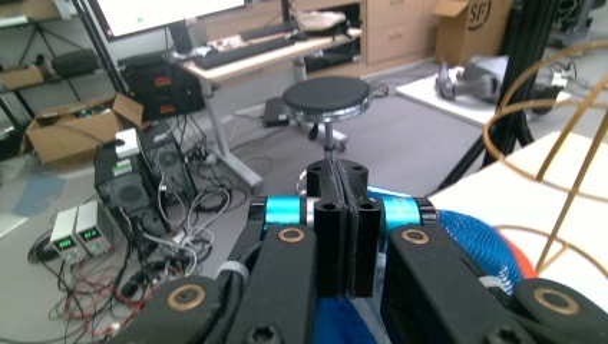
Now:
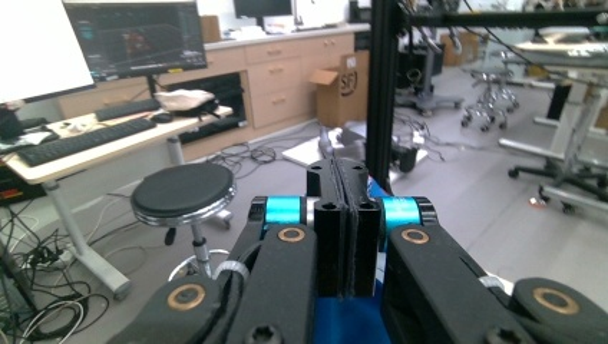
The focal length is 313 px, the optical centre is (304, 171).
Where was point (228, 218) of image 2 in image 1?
[344, 141]
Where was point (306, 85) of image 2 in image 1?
[426, 18]
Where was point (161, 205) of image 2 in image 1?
[307, 103]
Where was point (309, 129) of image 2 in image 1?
[424, 67]
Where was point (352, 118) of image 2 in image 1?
[478, 53]
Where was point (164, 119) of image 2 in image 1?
[301, 38]
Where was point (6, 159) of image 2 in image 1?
[186, 65]
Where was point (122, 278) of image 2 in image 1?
[257, 177]
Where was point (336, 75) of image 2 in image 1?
[465, 5]
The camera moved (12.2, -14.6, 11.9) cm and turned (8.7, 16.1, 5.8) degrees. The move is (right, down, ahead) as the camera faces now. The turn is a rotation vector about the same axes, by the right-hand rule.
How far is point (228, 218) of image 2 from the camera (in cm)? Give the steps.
Match in image 1: (344, 141)
Lens distortion: small
Without the rotation = (344, 141) rotated by (-8.7, -16.1, -5.8) degrees = (255, 189)
Shift in y = 189 - 218 = -29 px
Pixels from centre = 189 - 171 = 18 px
Depth = (focal length * move down - pixels from centre * move ahead) / shift = (313 * (-14.6) - 18 * 11.9) / (-29) = (-4569.8 - 214.2) / (-29) = -4784 / (-29) = 165.0 cm
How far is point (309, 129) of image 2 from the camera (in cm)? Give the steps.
Match in image 1: (424, 67)
Lens distortion: small
Without the rotation = (424, 67) rotated by (-8.7, -16.1, -5.8) degrees = (321, 116)
Shift in y = 116 - 129 = -13 px
Pixels from centre = 116 - 171 = -55 px
Depth = (focal length * move down - pixels from centre * move ahead) / shift = (313 * (-14.6) - (-55) * 11.9) / (-13) = (-4569.8 - (-654.5)) / (-13) = -3915.3 / (-13) = 301.2 cm
